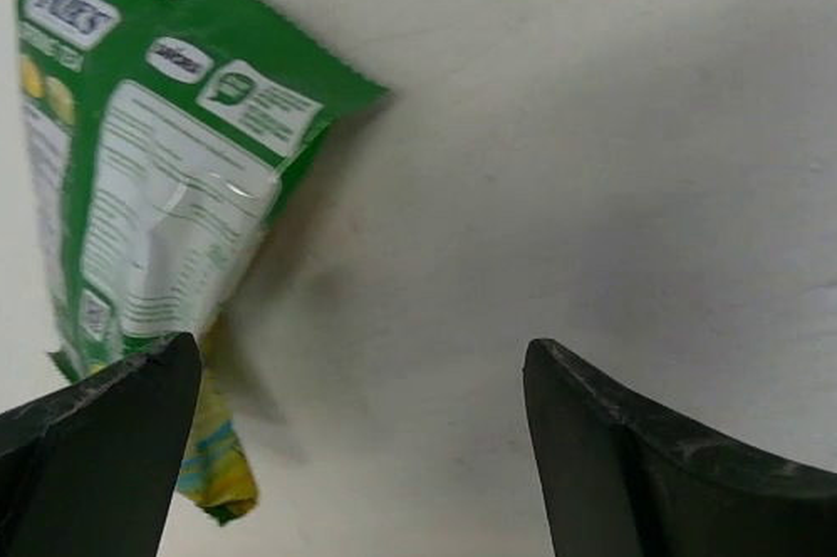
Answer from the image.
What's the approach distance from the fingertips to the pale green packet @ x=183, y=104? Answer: About 50 mm, forward only.
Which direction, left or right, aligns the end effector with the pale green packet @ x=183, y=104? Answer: left
